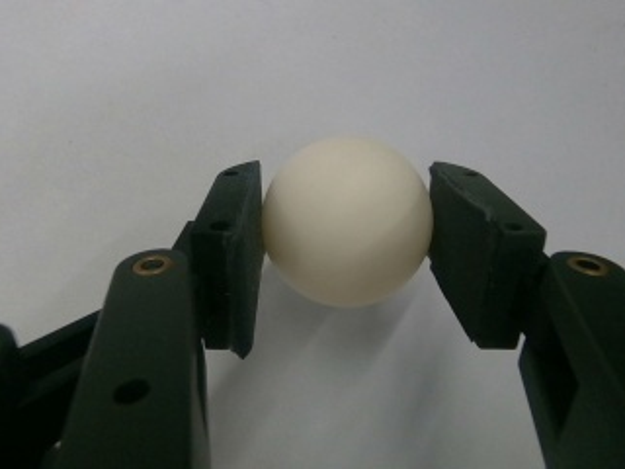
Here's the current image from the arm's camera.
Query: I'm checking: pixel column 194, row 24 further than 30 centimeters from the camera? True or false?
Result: false
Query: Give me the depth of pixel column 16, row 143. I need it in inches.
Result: 5.2
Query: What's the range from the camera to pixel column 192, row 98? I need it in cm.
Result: 14.7
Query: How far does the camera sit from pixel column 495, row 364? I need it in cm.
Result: 12.1
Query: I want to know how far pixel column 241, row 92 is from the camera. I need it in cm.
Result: 15.1
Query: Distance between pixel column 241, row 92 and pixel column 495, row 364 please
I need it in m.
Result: 0.121
